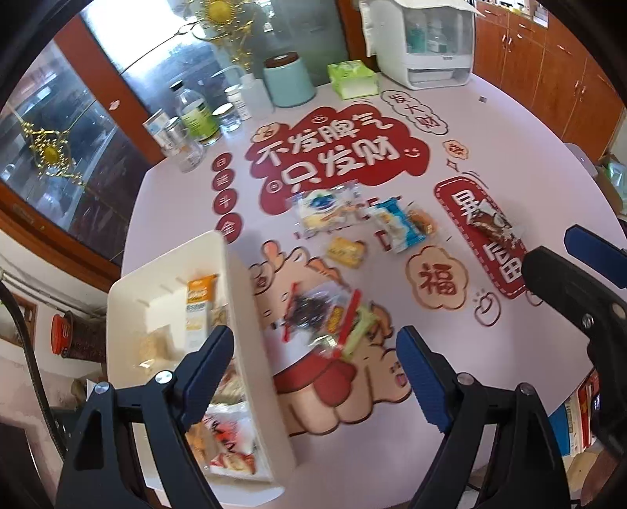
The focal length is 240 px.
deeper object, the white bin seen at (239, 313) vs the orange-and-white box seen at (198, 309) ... the orange-and-white box
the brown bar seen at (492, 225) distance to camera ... 0.260 m
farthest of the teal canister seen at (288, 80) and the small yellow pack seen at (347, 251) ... the teal canister
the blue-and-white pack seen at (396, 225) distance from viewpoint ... 0.284 m
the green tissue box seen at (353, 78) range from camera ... 0.422 m
